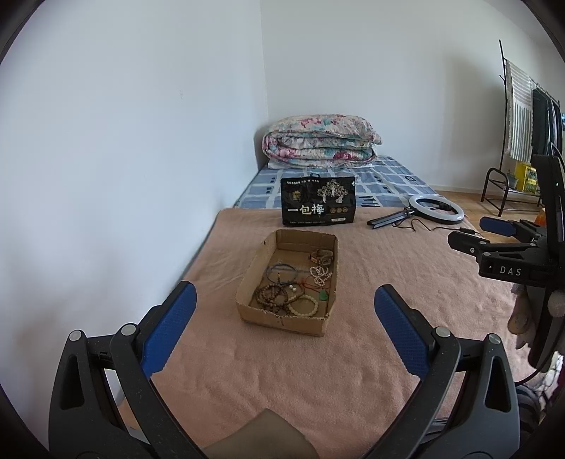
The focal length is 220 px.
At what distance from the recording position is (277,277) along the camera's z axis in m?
0.481

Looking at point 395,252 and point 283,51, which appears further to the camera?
point 283,51

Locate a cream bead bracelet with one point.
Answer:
(304,306)

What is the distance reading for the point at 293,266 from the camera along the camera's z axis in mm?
508

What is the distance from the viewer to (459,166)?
1554 millimetres

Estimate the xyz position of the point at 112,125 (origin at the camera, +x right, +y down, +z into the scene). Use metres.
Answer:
(-0.298, -0.170, 0.262)

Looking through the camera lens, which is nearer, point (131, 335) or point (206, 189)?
point (131, 335)

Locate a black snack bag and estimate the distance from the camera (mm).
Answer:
[318, 201], 654 mm

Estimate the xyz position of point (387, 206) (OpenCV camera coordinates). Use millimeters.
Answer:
(419, -67, 802)

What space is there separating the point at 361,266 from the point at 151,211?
49.8 cm

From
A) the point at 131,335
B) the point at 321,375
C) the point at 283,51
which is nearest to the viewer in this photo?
the point at 131,335

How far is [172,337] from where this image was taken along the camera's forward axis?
84mm

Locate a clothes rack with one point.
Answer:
(519,117)

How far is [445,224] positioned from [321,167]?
82.9 centimetres

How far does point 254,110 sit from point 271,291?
1.113 m

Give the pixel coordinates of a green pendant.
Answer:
(323,296)

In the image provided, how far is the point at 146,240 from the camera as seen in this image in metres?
0.385

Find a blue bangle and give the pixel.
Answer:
[281, 271]

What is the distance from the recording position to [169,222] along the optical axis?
47.0 centimetres

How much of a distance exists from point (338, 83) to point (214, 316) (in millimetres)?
1731

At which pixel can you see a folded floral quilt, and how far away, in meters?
[320,141], 1.234 meters

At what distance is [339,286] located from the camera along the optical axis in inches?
17.72

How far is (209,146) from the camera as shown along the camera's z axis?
0.668 metres
